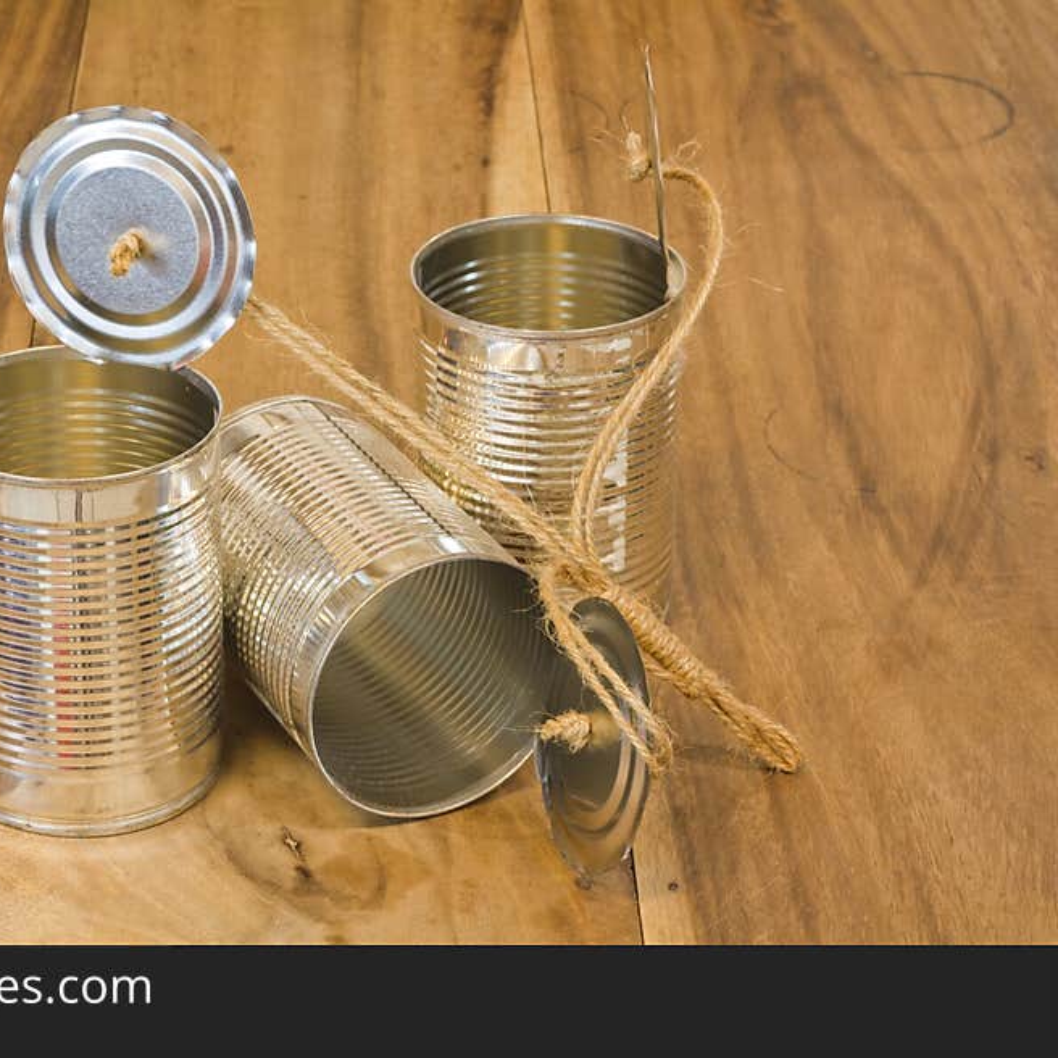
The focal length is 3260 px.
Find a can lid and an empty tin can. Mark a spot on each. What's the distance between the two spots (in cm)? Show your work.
Can lid: at (603, 763), depth ~ 80.6 cm
Empty tin can: at (94, 489), depth ~ 79.6 cm
Gap across the image ~ 14.2 cm
Depth gap = 80.6 - 79.6 = 1.0 cm
Straight-line distance = sqrt(gap across the image**2 + depth gap**2) = sqrt(14.2**2 + 1.0**2) = 14.2 cm
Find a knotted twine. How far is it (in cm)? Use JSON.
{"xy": [574, 544], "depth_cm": 82.5}
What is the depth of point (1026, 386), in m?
1.054
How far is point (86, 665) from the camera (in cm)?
81.6
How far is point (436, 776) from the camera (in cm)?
86.4
